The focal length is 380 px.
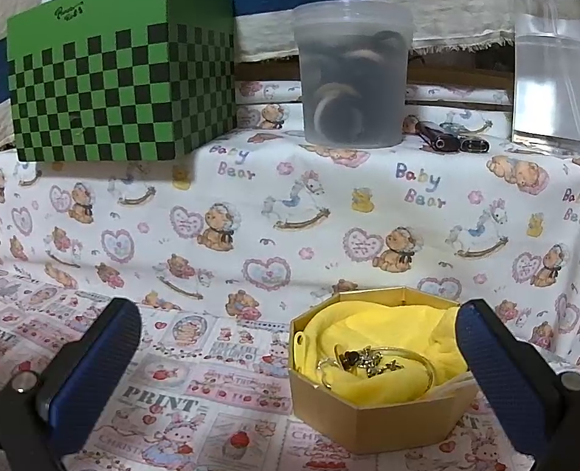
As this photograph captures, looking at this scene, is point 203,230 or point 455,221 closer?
point 455,221

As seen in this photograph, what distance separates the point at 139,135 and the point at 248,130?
11.6 centimetres

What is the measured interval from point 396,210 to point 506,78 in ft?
0.76

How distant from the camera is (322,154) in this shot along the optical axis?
24.4 cm

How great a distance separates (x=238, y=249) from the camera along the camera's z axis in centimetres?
27.6

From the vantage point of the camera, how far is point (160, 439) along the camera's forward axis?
0.19 metres

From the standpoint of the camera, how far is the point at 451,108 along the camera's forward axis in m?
0.32

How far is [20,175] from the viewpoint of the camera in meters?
0.29

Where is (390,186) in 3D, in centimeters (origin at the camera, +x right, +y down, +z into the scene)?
(6.6, -3.2, 23.7)

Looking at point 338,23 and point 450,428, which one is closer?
point 450,428

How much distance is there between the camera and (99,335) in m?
0.08

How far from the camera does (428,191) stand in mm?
232

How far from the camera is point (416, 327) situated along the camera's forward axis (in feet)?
0.82

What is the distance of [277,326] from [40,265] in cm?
26.6

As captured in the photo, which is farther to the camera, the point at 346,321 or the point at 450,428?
the point at 346,321

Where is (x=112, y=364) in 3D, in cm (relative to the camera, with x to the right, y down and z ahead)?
(-4.6, 3.5, 8.6)

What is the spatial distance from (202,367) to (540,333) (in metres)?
0.28

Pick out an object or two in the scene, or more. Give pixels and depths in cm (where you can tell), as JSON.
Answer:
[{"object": "green checkered tissue box", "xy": [120, 87], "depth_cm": 22.0}, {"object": "gold octagonal box", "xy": [376, 422], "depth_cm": 16.7}, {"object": "jewelry", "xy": [366, 358], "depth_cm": 23.5}, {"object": "teddy-bear cloth", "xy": [303, 221], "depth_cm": 26.4}, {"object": "cloudy plastic tub", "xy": [351, 75], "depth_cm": 23.4}, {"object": "clear spray bottle", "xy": [552, 57]}]
